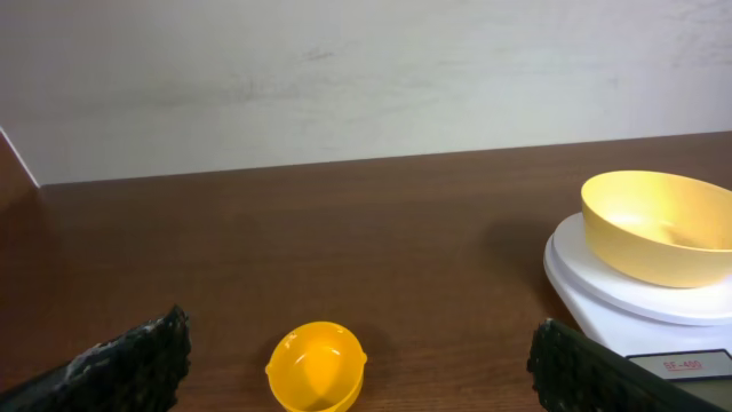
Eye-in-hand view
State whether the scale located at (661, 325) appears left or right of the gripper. Right.
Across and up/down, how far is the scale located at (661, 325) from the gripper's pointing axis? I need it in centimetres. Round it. Right: 21 centimetres, down: 12 centimetres.
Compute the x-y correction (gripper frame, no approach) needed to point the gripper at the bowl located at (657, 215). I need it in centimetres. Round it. Right: 26 centimetres, down: 8 centimetres.
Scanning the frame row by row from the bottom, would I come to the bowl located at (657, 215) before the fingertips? No.
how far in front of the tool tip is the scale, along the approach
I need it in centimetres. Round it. 13 centimetres.
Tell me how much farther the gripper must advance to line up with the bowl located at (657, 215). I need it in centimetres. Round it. 23 centimetres.
